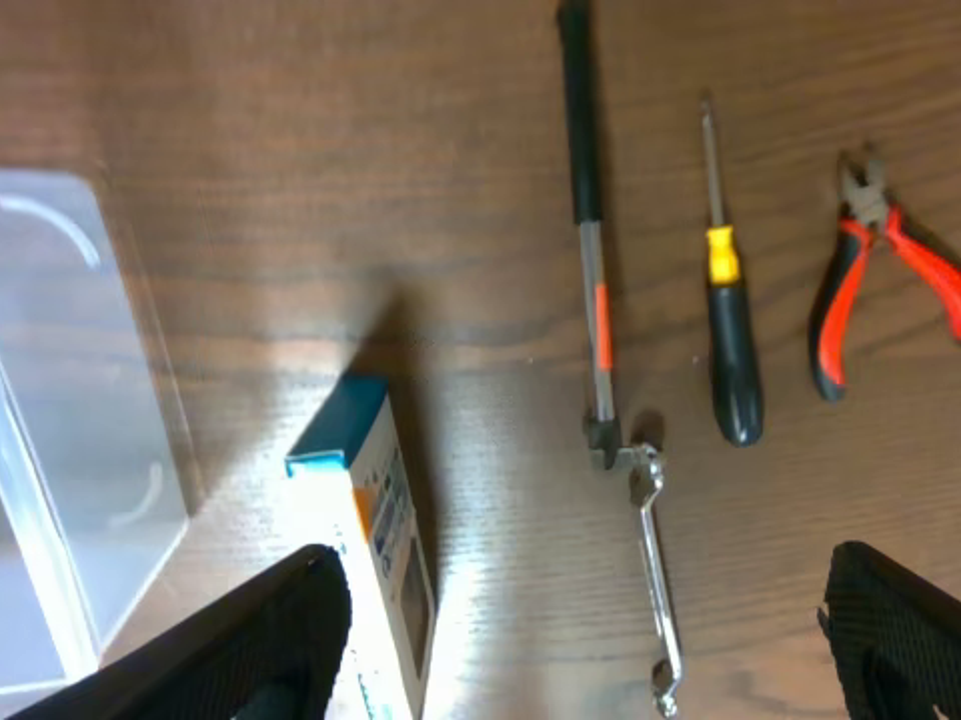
> Which is closest to the pincers, the screwdriver located at x=733, y=359 or the box located at x=347, y=469?
The box.
> Please say if the wrench located at x=649, y=467 is on the left or right of the tool.
Right.
> What forward advance puts the fingertips level with the wrench located at x=649, y=467?
18.1 cm.
